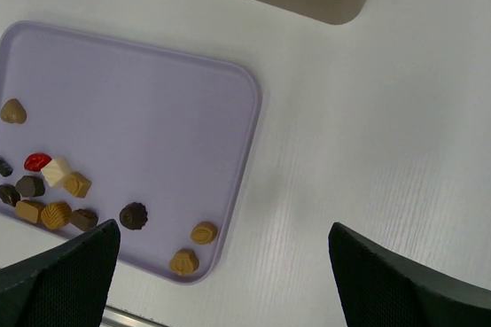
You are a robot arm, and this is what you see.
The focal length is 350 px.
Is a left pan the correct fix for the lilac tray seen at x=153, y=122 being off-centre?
yes
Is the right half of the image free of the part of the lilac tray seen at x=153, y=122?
yes
